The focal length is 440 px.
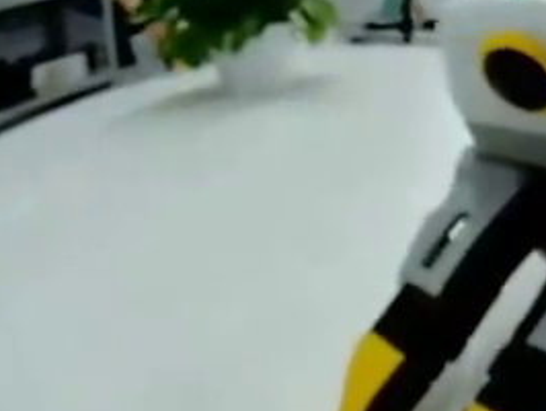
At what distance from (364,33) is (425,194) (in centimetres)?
170.5

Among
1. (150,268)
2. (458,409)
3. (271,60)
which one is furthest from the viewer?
(271,60)

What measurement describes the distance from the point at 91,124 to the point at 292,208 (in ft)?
1.918

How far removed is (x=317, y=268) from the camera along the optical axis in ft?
0.836

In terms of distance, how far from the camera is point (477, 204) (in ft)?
0.475

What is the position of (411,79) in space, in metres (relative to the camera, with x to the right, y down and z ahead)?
(0.278, -0.273, 0.859)

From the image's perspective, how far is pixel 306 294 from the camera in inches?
9.17

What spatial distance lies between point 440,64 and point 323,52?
16.70 inches

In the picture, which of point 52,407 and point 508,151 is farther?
point 52,407

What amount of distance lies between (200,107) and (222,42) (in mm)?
119

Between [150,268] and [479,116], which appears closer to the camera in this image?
[479,116]

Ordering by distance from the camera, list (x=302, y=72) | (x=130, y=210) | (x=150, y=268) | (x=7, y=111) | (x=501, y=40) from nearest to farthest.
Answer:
(x=501, y=40) < (x=150, y=268) < (x=130, y=210) < (x=302, y=72) < (x=7, y=111)

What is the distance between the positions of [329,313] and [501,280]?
0.096m

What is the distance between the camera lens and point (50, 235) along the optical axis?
0.346 meters

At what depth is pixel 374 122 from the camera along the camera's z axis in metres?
0.541

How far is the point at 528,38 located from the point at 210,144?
0.439 metres

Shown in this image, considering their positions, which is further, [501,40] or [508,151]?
[508,151]

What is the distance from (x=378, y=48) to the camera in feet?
4.911

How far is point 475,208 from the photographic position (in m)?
0.144

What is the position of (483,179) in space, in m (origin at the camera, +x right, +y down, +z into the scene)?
(0.077, -0.012, 0.148)

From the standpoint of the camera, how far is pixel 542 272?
230 mm

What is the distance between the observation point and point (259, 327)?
21.2 centimetres

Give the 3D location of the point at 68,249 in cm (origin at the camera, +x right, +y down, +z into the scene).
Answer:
(-16.1, 2.8, 31.7)
